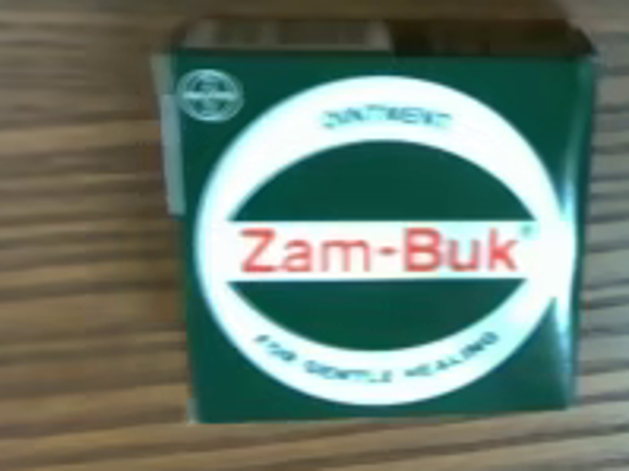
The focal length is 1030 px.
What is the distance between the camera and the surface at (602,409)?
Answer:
About 8 in
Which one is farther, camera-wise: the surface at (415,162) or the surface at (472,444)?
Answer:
The surface at (472,444)
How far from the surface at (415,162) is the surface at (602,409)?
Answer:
About 3 in
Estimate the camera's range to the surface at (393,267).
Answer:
About 6 in
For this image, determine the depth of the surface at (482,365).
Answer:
About 7 in
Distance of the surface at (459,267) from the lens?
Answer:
About 6 in
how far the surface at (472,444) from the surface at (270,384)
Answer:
About 2 in
